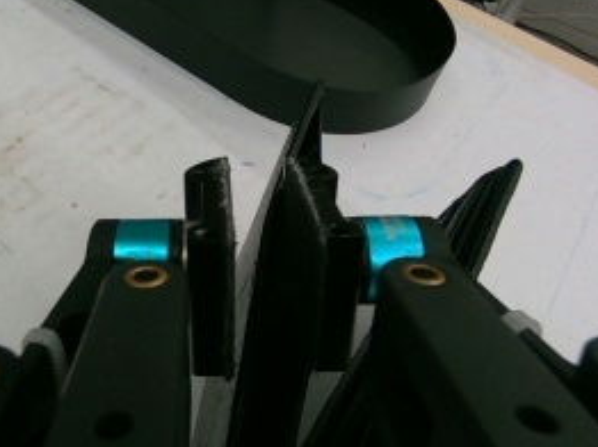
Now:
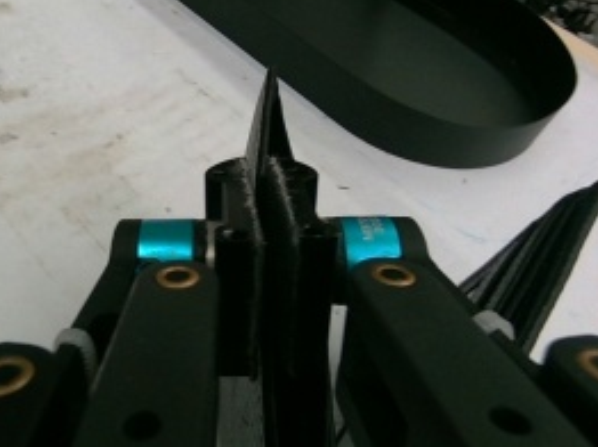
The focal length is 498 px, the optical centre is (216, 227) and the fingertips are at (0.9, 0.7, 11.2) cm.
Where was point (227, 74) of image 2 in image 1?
[125, 67]
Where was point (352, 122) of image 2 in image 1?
[252, 100]
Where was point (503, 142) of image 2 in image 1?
[397, 103]
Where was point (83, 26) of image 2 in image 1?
out of view
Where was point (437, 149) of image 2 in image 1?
[337, 117]
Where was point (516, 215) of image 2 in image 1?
[413, 172]
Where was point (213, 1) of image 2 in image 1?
out of view
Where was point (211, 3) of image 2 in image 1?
out of view
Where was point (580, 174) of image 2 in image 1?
[470, 126]
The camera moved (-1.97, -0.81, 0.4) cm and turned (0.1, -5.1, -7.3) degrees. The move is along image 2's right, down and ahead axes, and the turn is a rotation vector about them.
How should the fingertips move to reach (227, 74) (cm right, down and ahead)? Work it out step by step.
Same point in image 1: (125, 67)
Lens distortion: small
Corrected for the turn = (125, 67) rotated by (-0.1, 5.1, 7.3) degrees = (191, 62)
Disparity in x = 191 − 227 = -36 px
Pixels from centre = 191 − 216 = -25 px
Depth = (focal length × move right − pixels from centre × move ahead) ÷ disparity = (498 × (-1.97) − (-25) × 0.4) ÷ (-36) = (-981.06 − (-10)) ÷ (-36) = -971.06 ÷ (-36) = 27.0 cm
Right of the camera = (x − centre x) × depth ÷ focal length = (227 − 216) × 27.0 ÷ 498 = 0.6 cm
Down from the camera = (y − centre y) × depth ÷ focal length = (74 − 227) × 27.0 ÷ 498 = -8.3 cm
From the fingertips = (right, down, depth) − fingertips = (0.6, -8.3, 27.0) − (0.9, 0.7, 11.2) = (-0.3, -9.0, 15.8) cm
Between the fingers? no
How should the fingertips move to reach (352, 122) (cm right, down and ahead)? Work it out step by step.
Same point in image 1: (252, 100)
Lens distortion: small
Corrected for the turn = (252, 100) rotated by (-0.1, 5.1, 7.3) degrees = (313, 108)
Disparity in x = 313 − 352 = -39 px
Pixels from centre = 313 − 216 = 97 px
Depth = (focal length × move right − pixels from centre × move ahead) ÷ disparity = (498 × (-1.97) − 97 × 0.4) ÷ (-39) = (-981.06 − 38.8) ÷ (-39) = -1019.86 ÷ (-39) = 26.2 cm
Right of the camera = (x − centre x) × depth ÷ focal length = (352 − 216) × 26.2 ÷ 498 = 7.2 cm
Down from the camera = (y − centre y) × depth ÷ focal length = (122 − 227) × 26.2 ÷ 498 = -5.5 cm
From the fingertips = (right, down, depth) − fingertips = (7.2, -5.5, 26.2) − (0.9, 0.7, 11.2) = (6.3, -6.2, 15.0) cm
Between the fingers? no
